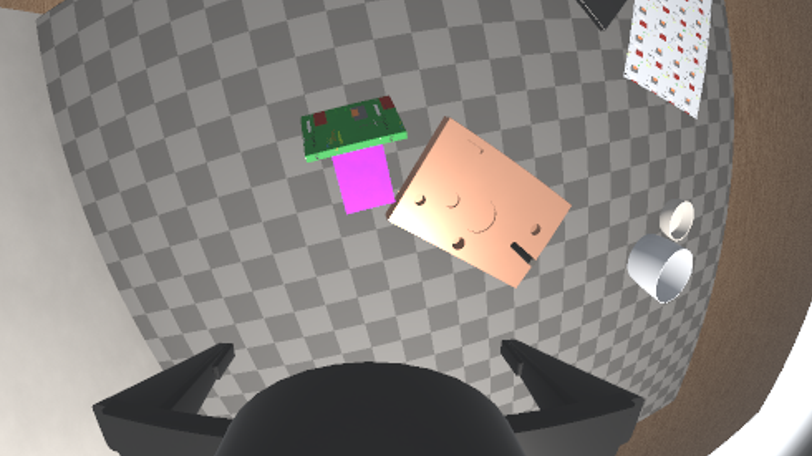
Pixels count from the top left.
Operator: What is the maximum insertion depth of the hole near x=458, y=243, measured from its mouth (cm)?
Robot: Around 2.0 cm
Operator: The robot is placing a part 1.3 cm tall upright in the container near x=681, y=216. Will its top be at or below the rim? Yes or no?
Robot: Yes
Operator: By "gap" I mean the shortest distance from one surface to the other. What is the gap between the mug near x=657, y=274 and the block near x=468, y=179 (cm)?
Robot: Around 19.4 cm
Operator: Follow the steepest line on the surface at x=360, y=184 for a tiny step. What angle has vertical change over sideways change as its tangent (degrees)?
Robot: Around 0°
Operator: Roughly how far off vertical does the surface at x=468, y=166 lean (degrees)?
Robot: Around 90°
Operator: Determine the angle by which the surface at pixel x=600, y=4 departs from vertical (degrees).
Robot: Around 90°
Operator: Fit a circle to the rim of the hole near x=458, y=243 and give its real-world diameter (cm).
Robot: Around 1.8 cm
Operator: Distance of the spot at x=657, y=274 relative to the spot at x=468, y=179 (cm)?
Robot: Around 36.2 cm
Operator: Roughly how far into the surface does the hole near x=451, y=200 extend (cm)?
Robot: Around 0.5 cm
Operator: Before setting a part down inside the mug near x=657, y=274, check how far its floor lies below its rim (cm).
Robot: Around 7.5 cm
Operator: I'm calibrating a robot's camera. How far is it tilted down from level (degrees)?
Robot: Around 66°
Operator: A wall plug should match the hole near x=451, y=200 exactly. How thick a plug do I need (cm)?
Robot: Around 2.0 cm
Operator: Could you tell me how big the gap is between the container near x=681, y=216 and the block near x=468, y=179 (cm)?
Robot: Around 23.0 cm
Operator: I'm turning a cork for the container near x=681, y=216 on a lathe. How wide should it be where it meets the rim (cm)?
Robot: Around 6.9 cm
